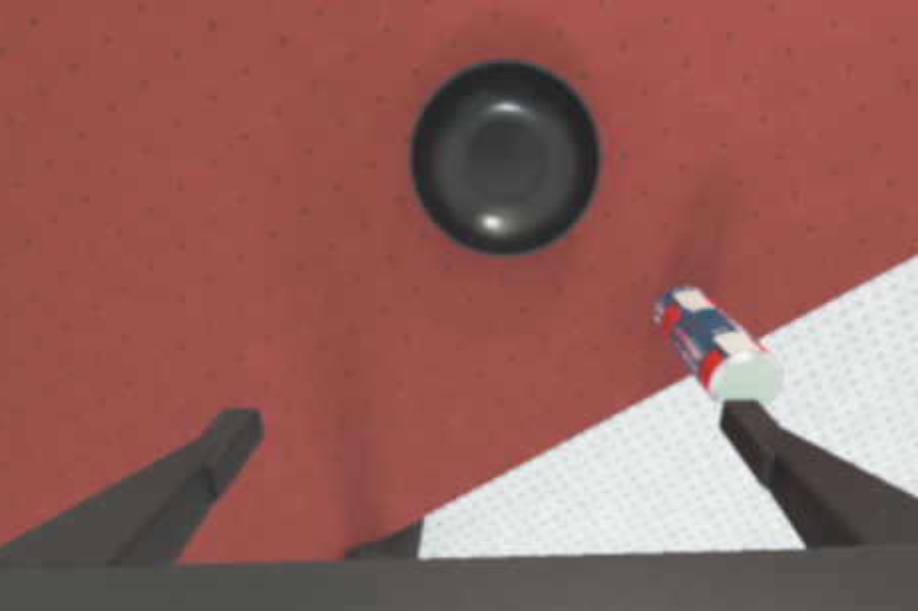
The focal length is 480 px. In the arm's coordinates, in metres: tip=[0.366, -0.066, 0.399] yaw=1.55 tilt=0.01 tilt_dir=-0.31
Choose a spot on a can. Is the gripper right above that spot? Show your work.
Can: at (717, 349)
Spot straight below the gripper: (492, 187)
Error right in the picture: about 0.160 m
Error up in the picture: about -0.097 m
Picture right, in the arm's axes = (cos(yaw), sin(yaw)) = (cos(1.55), sin(1.55)) = (0.021, 1.000)
Picture up, in the arm's axes = (-sin(yaw), cos(yaw)) = (-1.000, 0.021)
Move = error right * picture right + error up * picture up = 0.160 * (0.021, 1.000) + (-0.097) * (-1.000, 0.021) = (0.100, 0.158) m
Goal = tip + move = (0.366, -0.066) + (0.100, 0.158) = (0.466, 0.092) m
Distance to move = sqrt(0.100^2 + 0.158^2) = 0.187 m
Lined up (within 0.02 m)? 0.187 >= 0.02, so no
